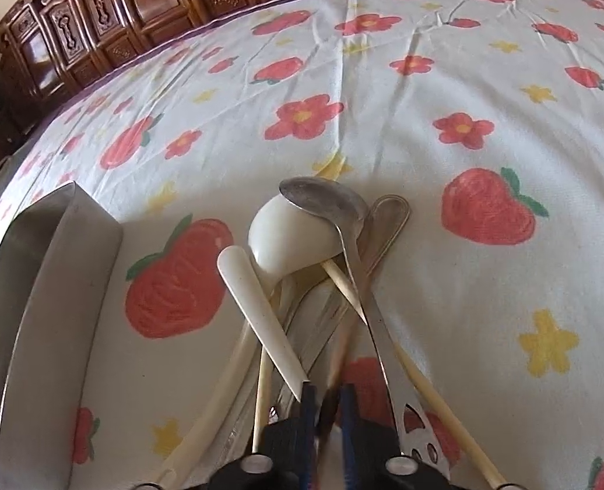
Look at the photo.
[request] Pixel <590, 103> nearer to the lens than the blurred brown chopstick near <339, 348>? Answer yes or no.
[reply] No
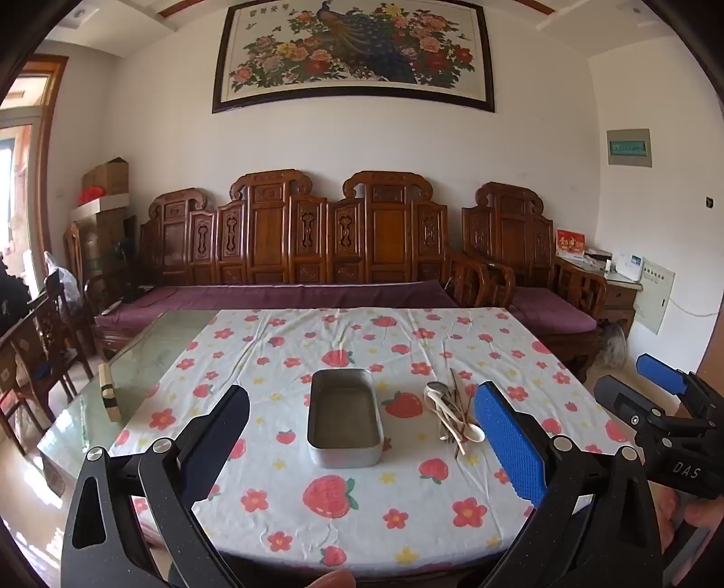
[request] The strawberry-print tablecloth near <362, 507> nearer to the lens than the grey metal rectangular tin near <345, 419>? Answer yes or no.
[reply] Yes
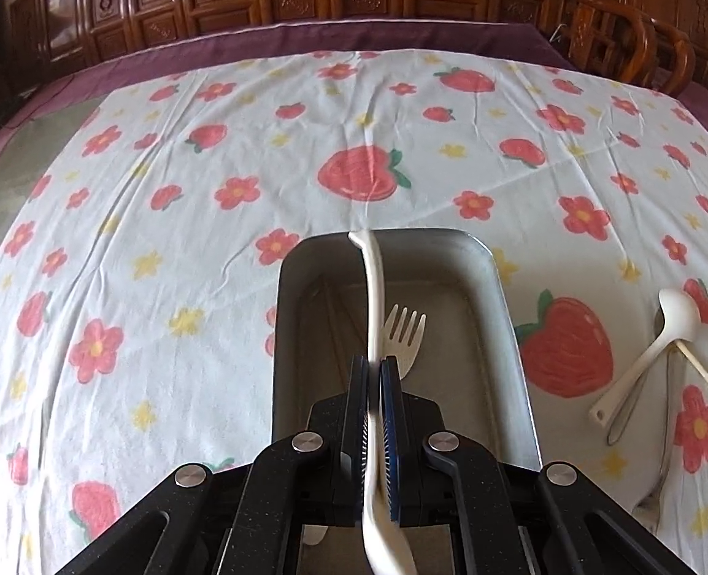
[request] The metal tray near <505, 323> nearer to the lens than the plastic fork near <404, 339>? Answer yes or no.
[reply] Yes
